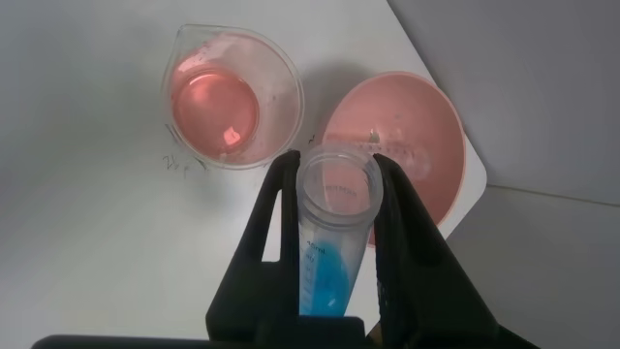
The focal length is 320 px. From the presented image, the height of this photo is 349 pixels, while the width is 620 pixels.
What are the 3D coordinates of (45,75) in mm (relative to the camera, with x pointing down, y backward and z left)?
(-74, -224, 190)

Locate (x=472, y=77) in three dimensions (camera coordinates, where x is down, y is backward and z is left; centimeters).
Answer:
(-10.3, -31.8, -16.7)

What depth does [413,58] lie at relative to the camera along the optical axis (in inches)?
13.52

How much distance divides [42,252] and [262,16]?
10.22 inches

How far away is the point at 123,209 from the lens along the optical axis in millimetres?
254

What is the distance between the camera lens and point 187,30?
0.256 m

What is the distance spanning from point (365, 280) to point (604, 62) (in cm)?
28.1

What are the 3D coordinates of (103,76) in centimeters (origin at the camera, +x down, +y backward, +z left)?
(-7.8, -23.8, 15.6)

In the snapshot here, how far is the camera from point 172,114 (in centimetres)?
25.7

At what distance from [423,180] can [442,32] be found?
0.479 feet

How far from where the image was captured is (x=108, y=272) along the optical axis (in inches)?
10.03

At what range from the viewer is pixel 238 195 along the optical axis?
28.8cm

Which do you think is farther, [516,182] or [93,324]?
[516,182]

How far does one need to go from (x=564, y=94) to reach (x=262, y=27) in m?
0.266

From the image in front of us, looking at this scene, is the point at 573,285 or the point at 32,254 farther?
the point at 573,285

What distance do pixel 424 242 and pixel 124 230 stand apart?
0.250m

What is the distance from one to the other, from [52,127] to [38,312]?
5.60 inches

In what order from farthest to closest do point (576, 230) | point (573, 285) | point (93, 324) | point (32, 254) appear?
point (573, 285) > point (576, 230) > point (93, 324) > point (32, 254)

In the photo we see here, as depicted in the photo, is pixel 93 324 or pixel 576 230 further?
pixel 576 230

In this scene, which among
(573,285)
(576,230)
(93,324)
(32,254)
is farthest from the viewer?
(573,285)

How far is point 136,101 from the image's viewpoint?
9.78 inches

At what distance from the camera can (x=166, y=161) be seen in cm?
26.1

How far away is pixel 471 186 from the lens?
40.5 cm
